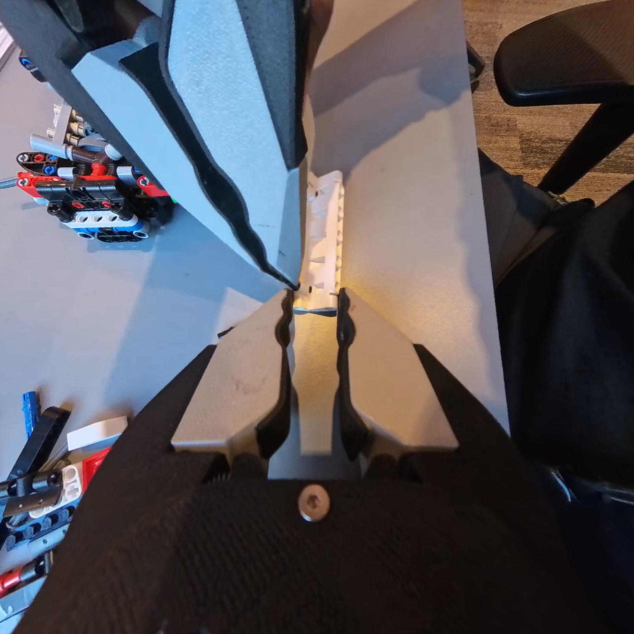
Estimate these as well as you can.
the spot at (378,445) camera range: 6.7 centimetres
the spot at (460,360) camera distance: 14.8 centimetres
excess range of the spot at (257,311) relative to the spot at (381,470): 5.3 centimetres
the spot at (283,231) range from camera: 10.5 centimetres
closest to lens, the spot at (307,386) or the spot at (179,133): the spot at (179,133)
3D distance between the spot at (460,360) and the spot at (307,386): 8.6 centimetres
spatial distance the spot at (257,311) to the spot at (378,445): 6.9 centimetres
